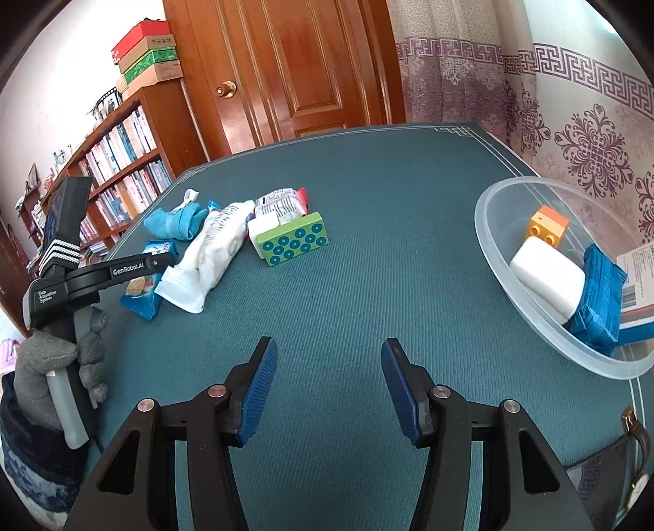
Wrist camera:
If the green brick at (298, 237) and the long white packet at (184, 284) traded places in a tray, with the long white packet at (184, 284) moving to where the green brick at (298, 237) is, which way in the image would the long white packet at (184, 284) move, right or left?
right
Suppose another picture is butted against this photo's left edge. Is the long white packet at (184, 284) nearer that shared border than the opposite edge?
yes
